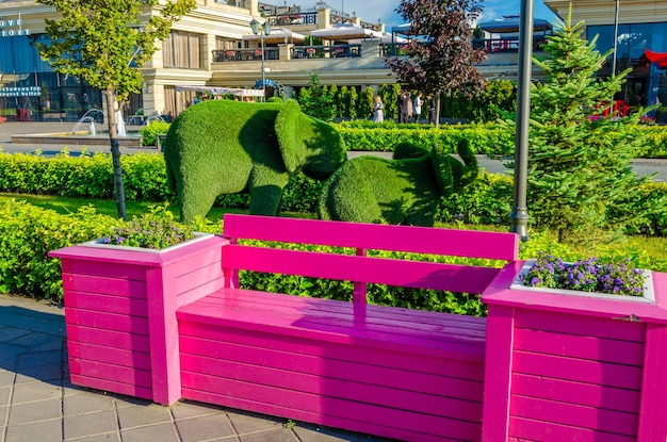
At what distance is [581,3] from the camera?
31.5 meters

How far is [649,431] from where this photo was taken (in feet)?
10.5

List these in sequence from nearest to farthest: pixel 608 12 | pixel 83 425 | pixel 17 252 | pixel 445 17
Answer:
pixel 83 425 → pixel 17 252 → pixel 445 17 → pixel 608 12

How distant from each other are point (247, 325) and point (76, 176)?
10763mm

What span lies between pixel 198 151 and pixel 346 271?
3.79 meters

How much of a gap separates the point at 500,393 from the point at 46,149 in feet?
79.9

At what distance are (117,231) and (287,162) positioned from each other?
3002 millimetres

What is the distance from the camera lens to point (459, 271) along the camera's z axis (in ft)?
14.0

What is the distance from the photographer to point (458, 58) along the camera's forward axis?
18.9m

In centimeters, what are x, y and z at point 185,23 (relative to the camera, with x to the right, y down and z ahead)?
(-943, -1260, 4203)

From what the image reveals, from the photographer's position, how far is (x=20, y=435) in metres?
4.14

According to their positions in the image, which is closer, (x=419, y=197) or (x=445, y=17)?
(x=419, y=197)

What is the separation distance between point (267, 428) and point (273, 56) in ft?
133

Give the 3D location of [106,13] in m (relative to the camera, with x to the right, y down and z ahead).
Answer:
(-3.19, -2.91, 9.21)

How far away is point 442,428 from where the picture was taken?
3.78m

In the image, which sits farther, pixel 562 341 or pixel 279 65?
pixel 279 65

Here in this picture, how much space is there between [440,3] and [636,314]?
1641cm

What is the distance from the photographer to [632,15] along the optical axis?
3081 centimetres

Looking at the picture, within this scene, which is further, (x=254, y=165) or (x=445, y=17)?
(x=445, y=17)

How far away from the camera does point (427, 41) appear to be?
63.3 ft

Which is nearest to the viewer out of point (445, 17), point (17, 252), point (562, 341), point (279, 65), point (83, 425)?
point (562, 341)

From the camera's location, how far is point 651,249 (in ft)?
29.2

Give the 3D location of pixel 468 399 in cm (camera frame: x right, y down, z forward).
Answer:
(75, 100, 368)
